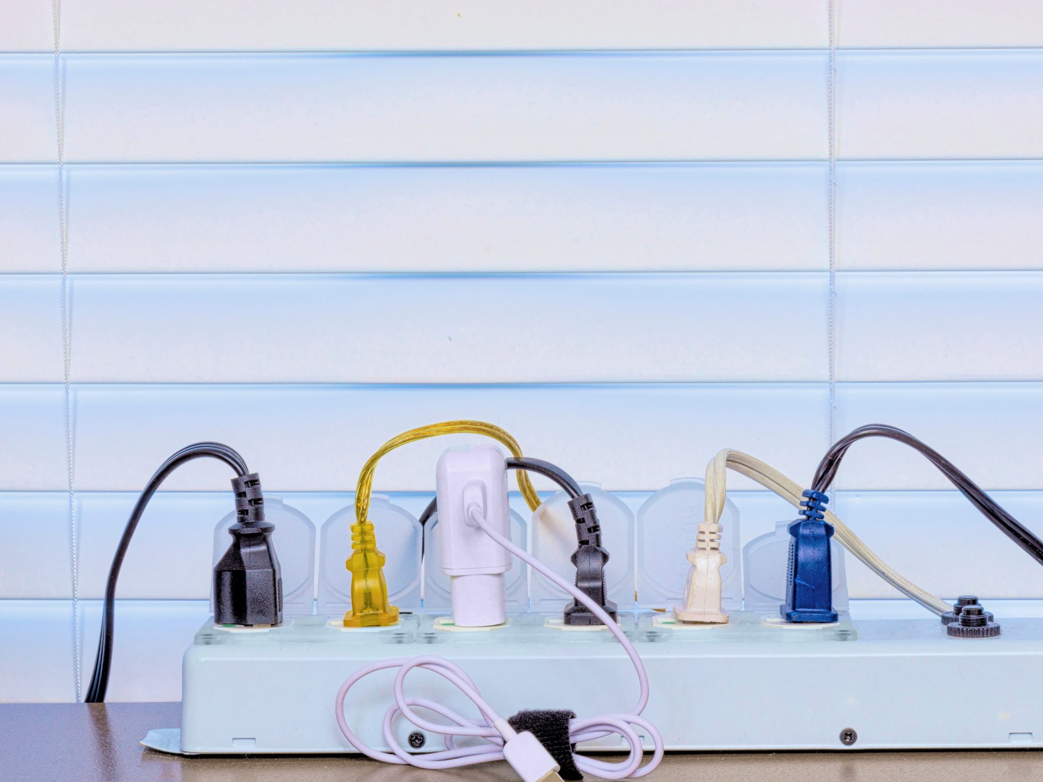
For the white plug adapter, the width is 27 millimetres.
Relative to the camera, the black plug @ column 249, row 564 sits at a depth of 602 millimetres.
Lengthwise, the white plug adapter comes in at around 70 millimetres.
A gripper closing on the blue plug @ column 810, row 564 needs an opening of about 18 millimetres.
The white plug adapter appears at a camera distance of 590 millimetres.
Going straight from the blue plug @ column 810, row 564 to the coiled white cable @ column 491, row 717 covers 146 millimetres.
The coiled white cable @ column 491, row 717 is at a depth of 540 millimetres.
